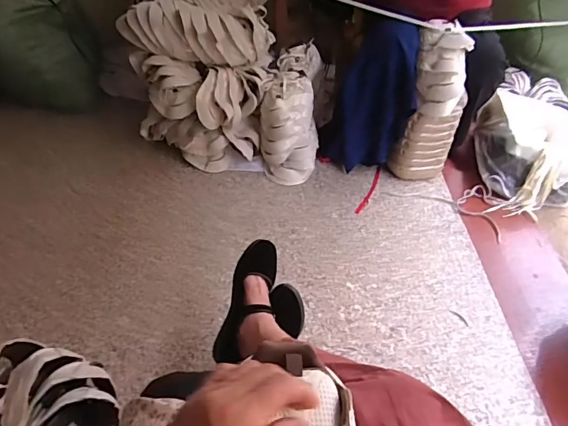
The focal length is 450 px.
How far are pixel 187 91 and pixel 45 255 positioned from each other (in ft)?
1.94

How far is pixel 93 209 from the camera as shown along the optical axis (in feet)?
4.15

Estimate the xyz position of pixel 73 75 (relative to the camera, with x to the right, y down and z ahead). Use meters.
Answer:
(-0.761, -0.496, 1.614)

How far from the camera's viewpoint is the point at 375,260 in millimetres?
1148

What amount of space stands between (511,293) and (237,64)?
993 mm

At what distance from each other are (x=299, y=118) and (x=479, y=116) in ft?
2.28

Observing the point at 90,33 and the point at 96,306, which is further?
the point at 90,33

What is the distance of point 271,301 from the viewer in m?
0.81

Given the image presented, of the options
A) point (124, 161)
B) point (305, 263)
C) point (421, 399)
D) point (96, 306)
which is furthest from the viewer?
point (124, 161)

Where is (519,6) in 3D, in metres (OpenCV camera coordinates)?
(0.984, -0.866, 1.869)

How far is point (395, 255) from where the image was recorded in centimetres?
116.7

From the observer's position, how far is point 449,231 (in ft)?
4.09

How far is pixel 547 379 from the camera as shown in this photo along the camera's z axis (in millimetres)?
913

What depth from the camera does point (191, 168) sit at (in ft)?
4.62

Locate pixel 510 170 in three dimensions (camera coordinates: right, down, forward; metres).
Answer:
(0.673, -0.126, 1.330)

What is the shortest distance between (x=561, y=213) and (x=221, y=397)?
1.36 m

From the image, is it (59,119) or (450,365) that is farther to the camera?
(59,119)

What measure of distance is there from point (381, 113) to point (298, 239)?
1.456 feet

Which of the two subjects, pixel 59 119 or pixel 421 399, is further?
pixel 59 119

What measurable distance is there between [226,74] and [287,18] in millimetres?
536

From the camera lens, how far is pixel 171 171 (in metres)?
1.39

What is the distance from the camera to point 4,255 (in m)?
1.10

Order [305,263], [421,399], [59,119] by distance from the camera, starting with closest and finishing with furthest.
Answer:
[421,399], [305,263], [59,119]
